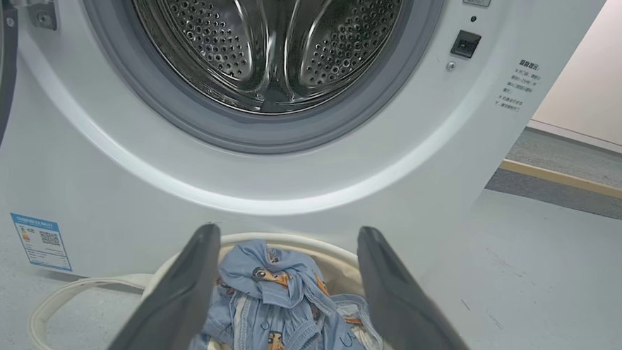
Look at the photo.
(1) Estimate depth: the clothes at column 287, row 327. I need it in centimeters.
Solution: 35.4 centimeters
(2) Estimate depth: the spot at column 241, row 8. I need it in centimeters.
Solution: 64.7 centimeters
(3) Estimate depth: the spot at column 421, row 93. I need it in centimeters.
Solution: 37.3 centimeters
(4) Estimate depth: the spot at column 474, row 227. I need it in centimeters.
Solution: 98.2 centimeters
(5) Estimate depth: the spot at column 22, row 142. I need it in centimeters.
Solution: 38.7 centimeters
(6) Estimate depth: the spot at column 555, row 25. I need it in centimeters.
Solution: 32.0 centimeters
